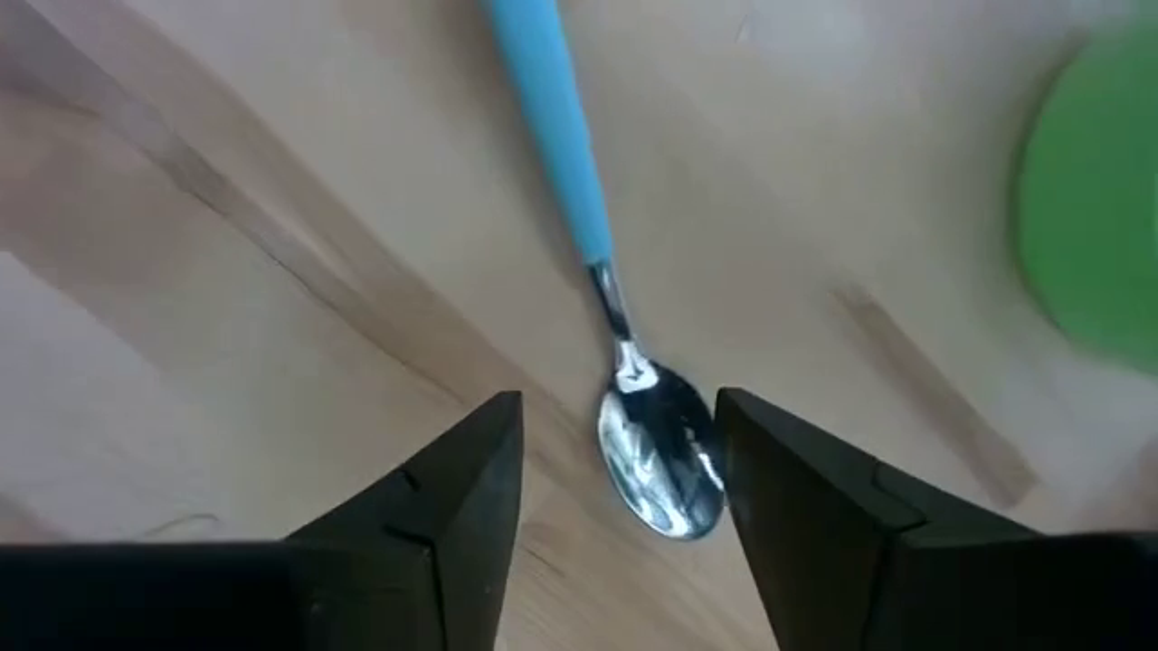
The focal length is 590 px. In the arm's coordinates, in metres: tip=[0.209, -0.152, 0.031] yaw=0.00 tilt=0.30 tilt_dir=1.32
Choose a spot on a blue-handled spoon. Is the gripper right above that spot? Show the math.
Blue-handled spoon: pixel (607, 317)
Spot straight below the gripper: (604, 385)
Error right in the picture ≈ 0.001 m
Error up in the picture ≈ 0.018 m
Picture right, in the arm's axes = (cos(yaw), sin(yaw)) = (cos(0.00), sin(0.00)) = (1.000, 0.000)
Picture up, in the arm's axes = (-sin(yaw), cos(yaw)) = (0.000, 1.000)
Move = error right · picture right + error up · picture up = 0.001 · (1.000, 0.000) + 0.018 · (0.000, 1.000) = (0.001, 0.018) m
Goal = tip + move = (0.209, -0.152) + (0.001, 0.018) = (0.210, -0.134) m
Distance to move = √(0.001² + 0.018²) = 0.018 m
Lined up (within 0.02 m)? 0.018 < 0.02, so yes
